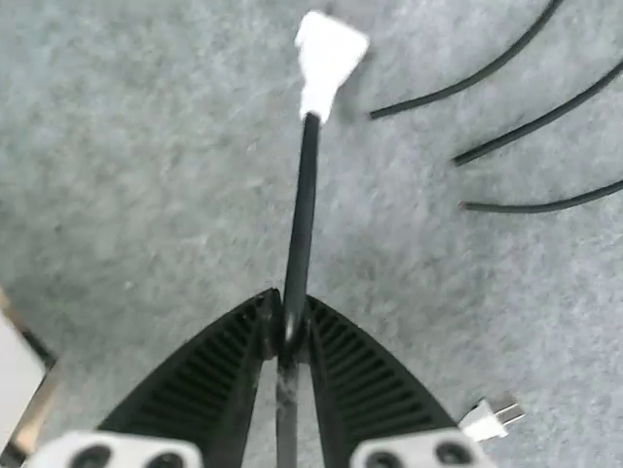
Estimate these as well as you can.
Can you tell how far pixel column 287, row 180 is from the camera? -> 7.4 inches.
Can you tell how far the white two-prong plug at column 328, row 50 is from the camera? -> 6.4 inches.
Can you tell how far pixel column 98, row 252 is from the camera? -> 7.2 inches.
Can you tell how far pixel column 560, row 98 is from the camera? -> 8.0 inches.
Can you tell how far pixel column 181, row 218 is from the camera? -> 7.3 inches.
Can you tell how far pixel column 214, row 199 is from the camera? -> 7.3 inches.
